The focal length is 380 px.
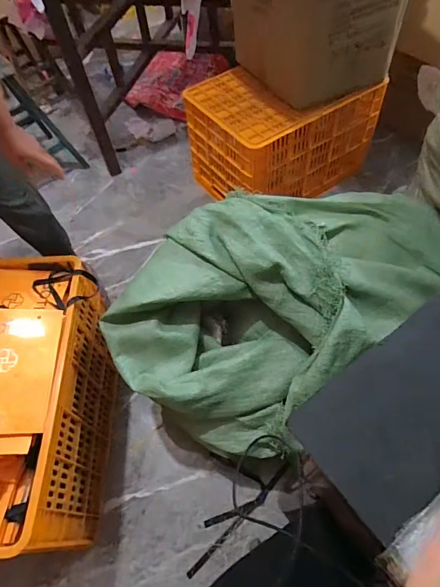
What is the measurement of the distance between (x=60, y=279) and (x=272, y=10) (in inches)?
43.75

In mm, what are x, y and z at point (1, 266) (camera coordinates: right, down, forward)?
(-597, -75, 1033)

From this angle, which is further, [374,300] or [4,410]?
[374,300]

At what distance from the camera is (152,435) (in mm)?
1155

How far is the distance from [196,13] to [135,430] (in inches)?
61.85

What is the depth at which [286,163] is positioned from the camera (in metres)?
1.438

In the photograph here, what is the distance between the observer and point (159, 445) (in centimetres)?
113.9

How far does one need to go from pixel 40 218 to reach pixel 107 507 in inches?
34.61

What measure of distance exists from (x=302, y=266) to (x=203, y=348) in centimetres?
32.8

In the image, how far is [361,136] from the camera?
1575 mm

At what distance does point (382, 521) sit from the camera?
0.332 m

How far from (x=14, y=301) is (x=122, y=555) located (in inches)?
28.14

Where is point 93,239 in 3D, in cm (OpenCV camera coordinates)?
(-53.7, -23.0, 161.0)

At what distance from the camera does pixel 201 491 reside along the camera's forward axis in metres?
1.051

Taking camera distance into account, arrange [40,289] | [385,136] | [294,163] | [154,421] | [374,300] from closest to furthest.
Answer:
[374,300] → [40,289] → [154,421] → [294,163] → [385,136]

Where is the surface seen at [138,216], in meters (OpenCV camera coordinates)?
(-0.358, -0.339, 1.658)

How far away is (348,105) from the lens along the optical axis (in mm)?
1419

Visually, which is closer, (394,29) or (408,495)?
(408,495)

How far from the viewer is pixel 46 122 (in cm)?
173.8

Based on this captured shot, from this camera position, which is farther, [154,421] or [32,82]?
[32,82]

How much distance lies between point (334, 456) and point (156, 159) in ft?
5.846

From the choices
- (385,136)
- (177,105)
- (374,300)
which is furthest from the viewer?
(177,105)

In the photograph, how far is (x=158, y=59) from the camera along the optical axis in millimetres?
2314
